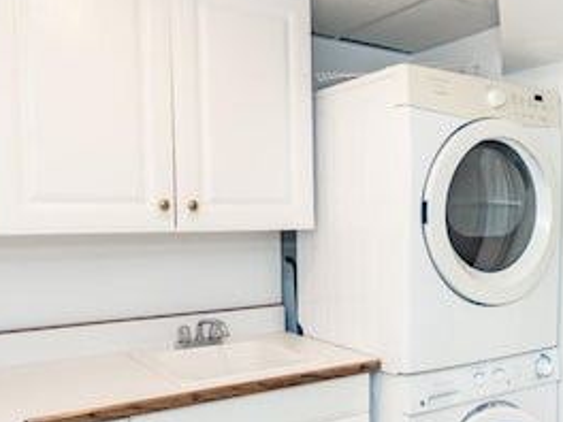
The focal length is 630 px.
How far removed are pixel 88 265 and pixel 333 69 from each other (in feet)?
4.17

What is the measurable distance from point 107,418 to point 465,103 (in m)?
1.32

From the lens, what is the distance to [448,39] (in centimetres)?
269

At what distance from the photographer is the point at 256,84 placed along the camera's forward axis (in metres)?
2.19

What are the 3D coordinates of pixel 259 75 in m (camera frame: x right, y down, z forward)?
(-0.05, -0.45, 2.19)

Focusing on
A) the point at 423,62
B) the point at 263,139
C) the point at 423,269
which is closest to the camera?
the point at 423,269

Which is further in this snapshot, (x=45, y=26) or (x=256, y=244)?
(x=256, y=244)

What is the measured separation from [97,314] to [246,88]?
91 centimetres

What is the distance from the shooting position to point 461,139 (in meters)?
1.88

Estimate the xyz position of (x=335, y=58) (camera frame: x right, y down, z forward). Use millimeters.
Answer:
(255, -656, 2775)

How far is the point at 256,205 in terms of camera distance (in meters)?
2.19

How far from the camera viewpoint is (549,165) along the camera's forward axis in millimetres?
2030

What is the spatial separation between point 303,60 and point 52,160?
86 cm

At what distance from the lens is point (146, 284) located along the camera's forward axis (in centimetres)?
236

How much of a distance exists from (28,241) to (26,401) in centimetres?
66

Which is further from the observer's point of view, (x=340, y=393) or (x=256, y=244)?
(x=256, y=244)

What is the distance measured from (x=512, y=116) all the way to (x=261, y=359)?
3.93ft

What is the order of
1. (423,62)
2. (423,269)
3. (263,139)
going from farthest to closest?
(423,62) → (263,139) → (423,269)

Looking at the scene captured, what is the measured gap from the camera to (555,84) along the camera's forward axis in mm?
2140

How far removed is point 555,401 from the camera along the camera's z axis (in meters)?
2.08

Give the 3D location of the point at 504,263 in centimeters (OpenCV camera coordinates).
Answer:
(76, 18, 203)

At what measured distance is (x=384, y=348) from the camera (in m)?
1.90
